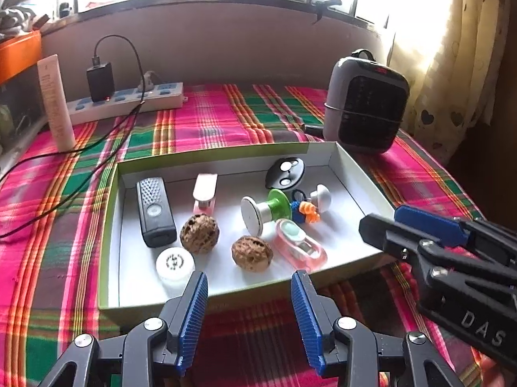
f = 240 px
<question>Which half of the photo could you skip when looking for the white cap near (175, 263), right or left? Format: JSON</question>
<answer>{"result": "right"}</answer>
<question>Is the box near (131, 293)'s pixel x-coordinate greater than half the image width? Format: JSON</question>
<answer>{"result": "no"}</answer>
